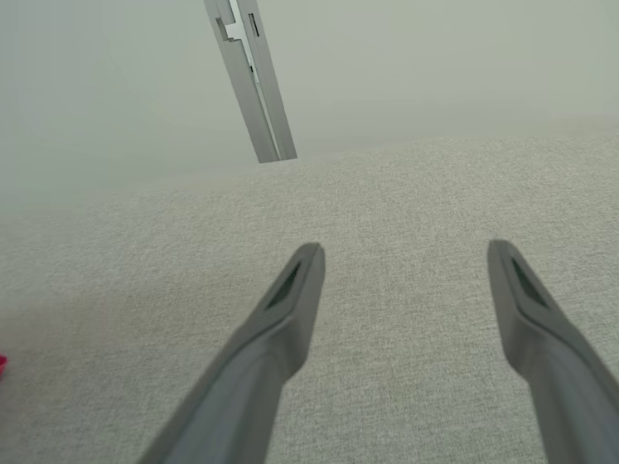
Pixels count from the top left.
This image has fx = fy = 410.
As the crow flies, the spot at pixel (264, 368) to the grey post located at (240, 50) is 0.726 metres.
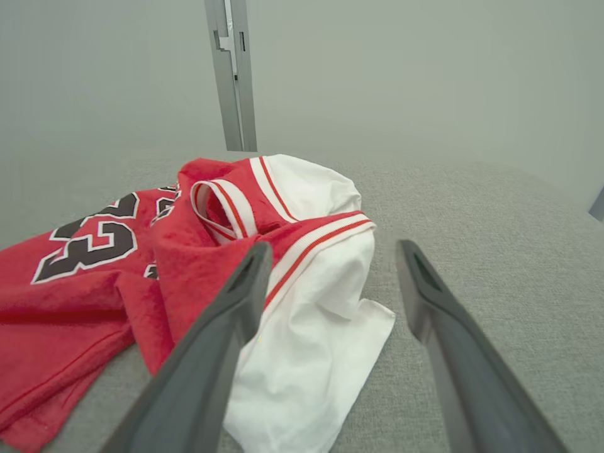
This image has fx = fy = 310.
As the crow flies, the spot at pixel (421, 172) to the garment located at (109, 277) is 0.374 metres.
